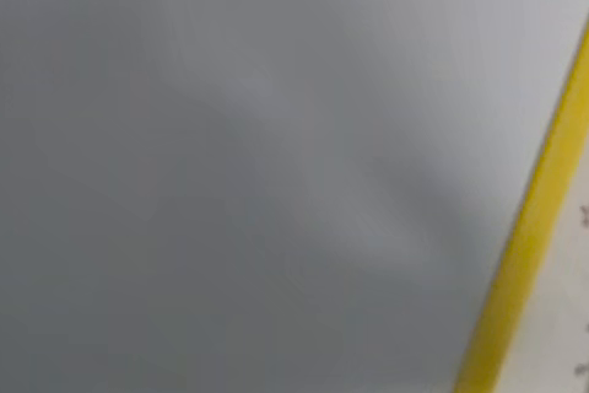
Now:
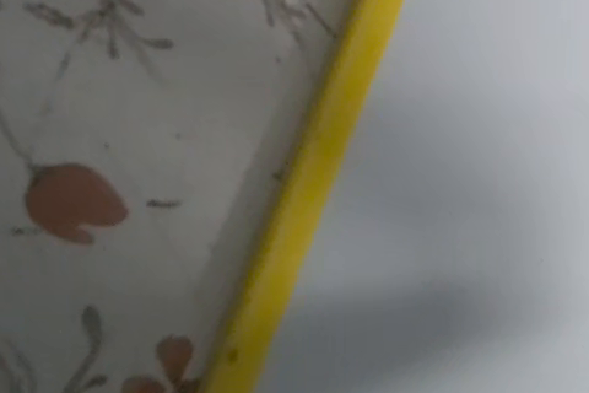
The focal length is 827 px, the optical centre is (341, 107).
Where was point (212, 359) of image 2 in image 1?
out of view
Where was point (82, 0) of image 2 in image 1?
out of view
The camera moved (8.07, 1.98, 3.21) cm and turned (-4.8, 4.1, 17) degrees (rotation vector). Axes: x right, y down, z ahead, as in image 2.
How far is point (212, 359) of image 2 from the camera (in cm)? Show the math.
Match in image 1: out of view, so can't triangulate
Depth ≈ 11.0 cm
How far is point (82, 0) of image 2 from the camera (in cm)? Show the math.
Match in image 1: out of view, so can't triangulate
Depth ≈ 10.2 cm
